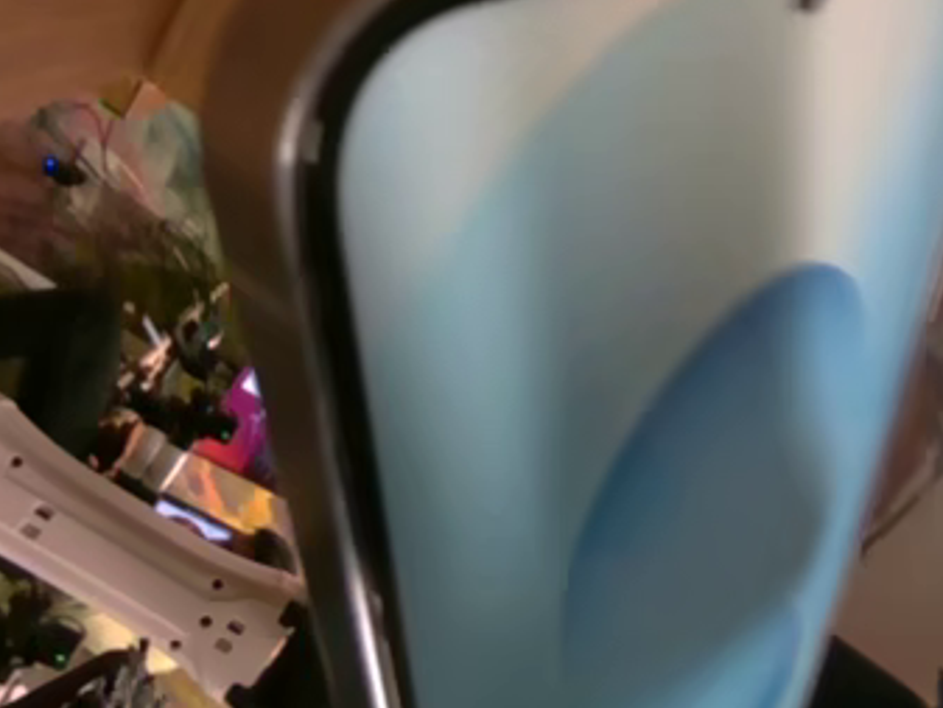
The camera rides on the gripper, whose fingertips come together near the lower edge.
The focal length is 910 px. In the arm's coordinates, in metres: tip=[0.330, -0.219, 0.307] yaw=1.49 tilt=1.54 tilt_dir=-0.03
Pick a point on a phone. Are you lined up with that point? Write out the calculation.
Phone: pixel (527, 362)
Going straight down, the gripper lands at: (560, 701)
Gap right in the picture ≈ 0.033 m (as if seen from straight overhead; perspective puts the point's pixel left of the landing spot)
Gap up in the picture ≈ 0.014 m
Picture right, in the arm's axes = (cos(yaw), sin(yaw)) = (cos(1.49), sin(1.49)) = (0.081, 0.997)
Picture up, in the arm's axes = (-sin(yaw), cos(yaw)) = (-0.997, 0.081)
Move = gap right × picture right + gap up × picture up = 0.033 × (0.081, 0.997) + 0.014 × (-0.997, 0.081) = (-0.011, 0.034) m
New position = tip + move = (0.330, -0.219) + (-0.011, 0.034) = (0.319, -0.185) m
Length of the move = √((-0.011)² + 0.034²) = 0.036 m
Lined up (within 0.02 m)? 0.036 ≥ 0.02, so no
